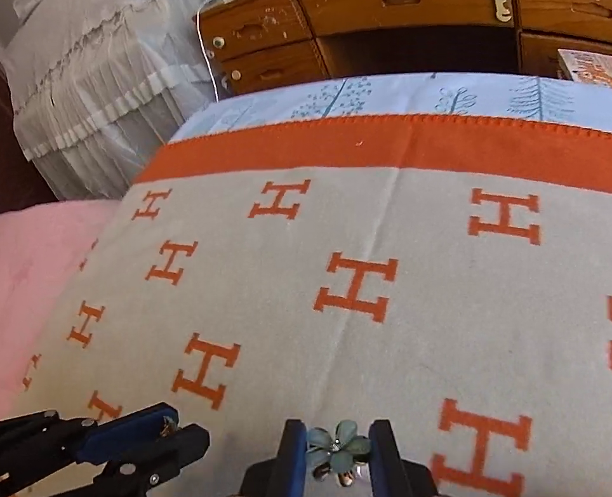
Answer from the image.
foreground pick, pixel <193, 10> vs the flower clip at <339, 452>: the flower clip at <339, 452>
pixel <524, 326> range from camera: 176 mm
distance from camera to pixel <490, 47>: 749 mm
pixel <553, 442> z-depth: 134 mm
farther from viewpoint pixel <81, 156> vs pixel <84, 72>: pixel <81, 156>
viewer distance to pixel <367, 53>: 939 mm
